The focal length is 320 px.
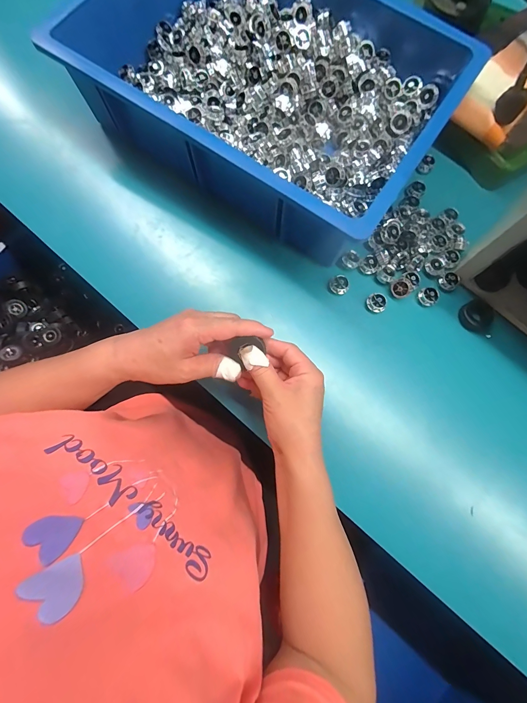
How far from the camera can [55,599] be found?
170 mm

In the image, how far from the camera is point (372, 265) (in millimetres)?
425

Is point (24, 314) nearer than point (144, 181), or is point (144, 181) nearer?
point (144, 181)

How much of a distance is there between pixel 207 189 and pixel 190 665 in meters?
0.457

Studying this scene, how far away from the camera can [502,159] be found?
1.467 ft

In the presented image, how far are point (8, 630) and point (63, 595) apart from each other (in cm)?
2.5

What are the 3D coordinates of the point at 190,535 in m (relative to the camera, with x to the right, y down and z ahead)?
(-0.058, 0.146, 0.252)

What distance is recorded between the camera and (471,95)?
411 millimetres

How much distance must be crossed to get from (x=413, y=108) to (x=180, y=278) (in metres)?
0.395

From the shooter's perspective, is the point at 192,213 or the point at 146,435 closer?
the point at 146,435

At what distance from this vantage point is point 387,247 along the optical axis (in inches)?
17.03

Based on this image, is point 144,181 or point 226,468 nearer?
point 226,468

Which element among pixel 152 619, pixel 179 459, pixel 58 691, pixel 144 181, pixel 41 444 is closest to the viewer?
pixel 58 691

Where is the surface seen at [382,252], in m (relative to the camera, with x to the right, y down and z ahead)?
(0.158, -0.131, 0.419)

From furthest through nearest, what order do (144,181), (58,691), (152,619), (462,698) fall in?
1. (462,698)
2. (144,181)
3. (152,619)
4. (58,691)

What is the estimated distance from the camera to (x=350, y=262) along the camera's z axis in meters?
0.419

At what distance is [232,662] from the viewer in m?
0.213

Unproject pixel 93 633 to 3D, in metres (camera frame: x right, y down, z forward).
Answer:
(-0.091, 0.150, 0.169)

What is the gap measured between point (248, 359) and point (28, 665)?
9.29 inches

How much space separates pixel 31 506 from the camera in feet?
0.648

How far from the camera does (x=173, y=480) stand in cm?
29.6

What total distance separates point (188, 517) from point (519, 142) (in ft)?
2.085

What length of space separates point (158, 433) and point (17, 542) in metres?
0.167
